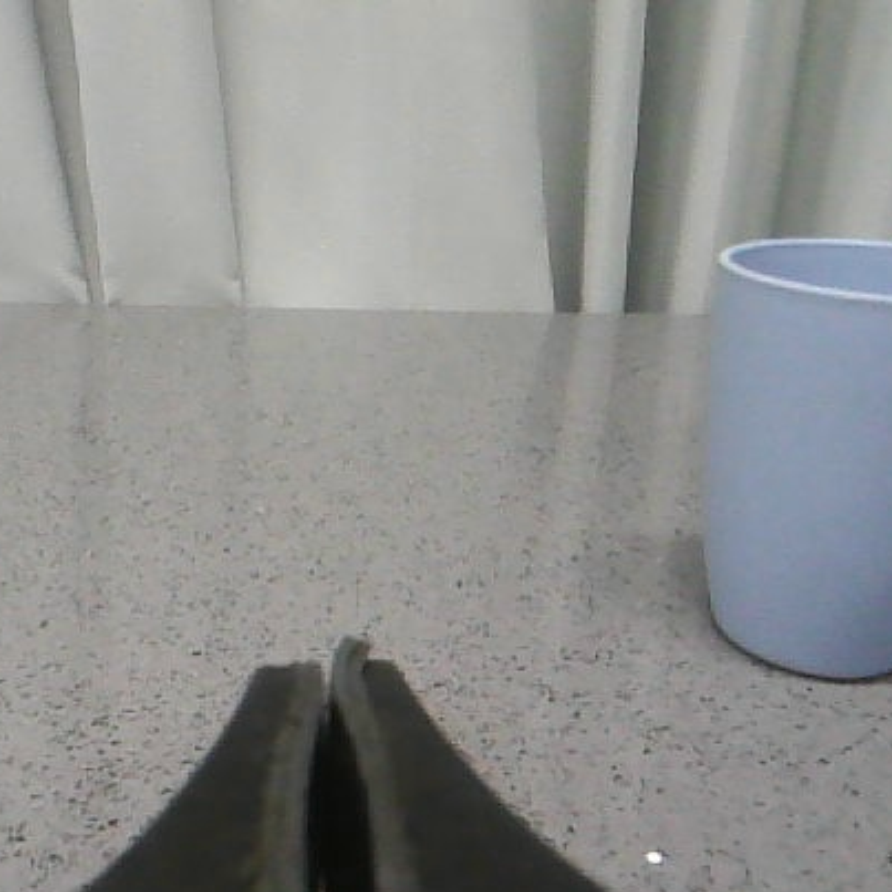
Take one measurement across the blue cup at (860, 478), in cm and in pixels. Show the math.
True span ≈ 12.2 cm
Edges: (845, 678), (879, 241)
Span in pixels = √((879 − 845)² + (678 − 241)²) = 438 px
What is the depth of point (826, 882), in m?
0.223
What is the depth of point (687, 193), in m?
0.674
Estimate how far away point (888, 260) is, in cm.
30.6
